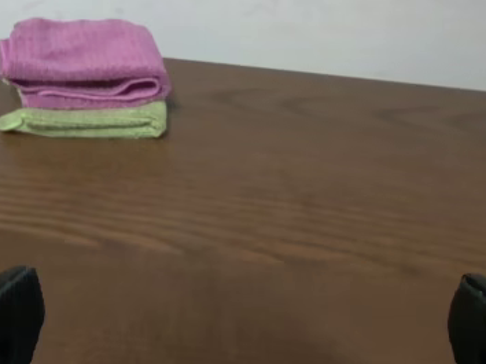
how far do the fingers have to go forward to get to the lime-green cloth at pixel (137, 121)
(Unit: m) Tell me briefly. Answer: Approx. 0.330 metres.
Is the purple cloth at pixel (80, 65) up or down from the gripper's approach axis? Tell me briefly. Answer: Shift down.
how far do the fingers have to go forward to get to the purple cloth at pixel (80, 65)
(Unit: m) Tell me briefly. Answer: Approx. 0.344 metres.
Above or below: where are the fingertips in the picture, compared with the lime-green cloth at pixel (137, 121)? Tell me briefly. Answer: In the picture, the fingertips are below the lime-green cloth at pixel (137, 121).
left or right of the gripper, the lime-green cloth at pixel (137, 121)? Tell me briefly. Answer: Confirmed: left.
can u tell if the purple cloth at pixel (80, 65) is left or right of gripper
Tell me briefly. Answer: Left for the purple cloth at pixel (80, 65).
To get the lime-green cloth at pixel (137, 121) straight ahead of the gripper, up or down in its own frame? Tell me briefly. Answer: Shift down.
